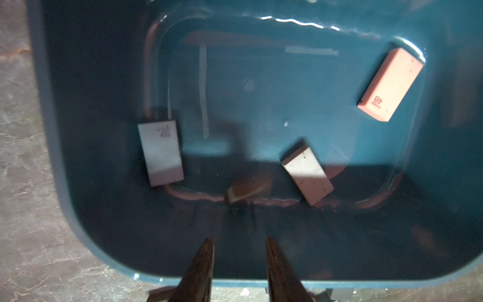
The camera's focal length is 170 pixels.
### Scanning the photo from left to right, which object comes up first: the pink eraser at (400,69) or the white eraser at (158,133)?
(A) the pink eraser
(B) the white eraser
B

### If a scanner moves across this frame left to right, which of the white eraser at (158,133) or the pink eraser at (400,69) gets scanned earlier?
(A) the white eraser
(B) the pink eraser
A

